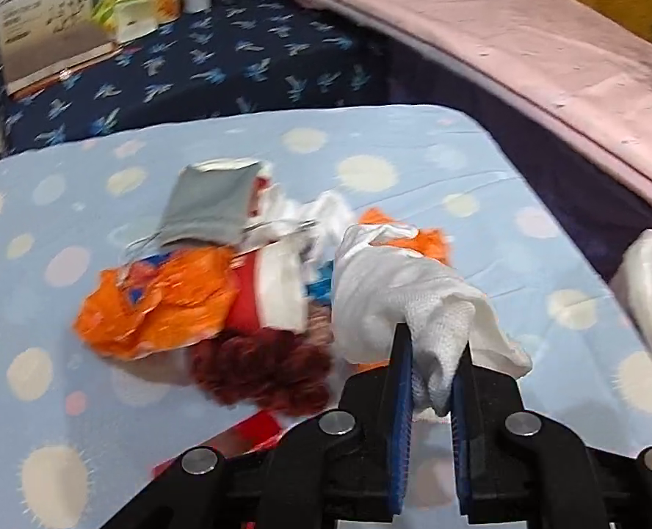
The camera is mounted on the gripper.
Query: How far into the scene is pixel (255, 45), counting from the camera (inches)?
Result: 28.8 in from the camera.
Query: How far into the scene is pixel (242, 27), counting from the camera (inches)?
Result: 31.2 in from the camera.
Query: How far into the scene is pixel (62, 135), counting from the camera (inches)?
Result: 21.0 in from the camera.
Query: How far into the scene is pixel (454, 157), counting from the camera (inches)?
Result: 18.9 in from the camera.
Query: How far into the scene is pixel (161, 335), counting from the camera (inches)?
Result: 10.3 in from the camera.
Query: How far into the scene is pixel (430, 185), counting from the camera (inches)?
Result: 17.5 in from the camera.
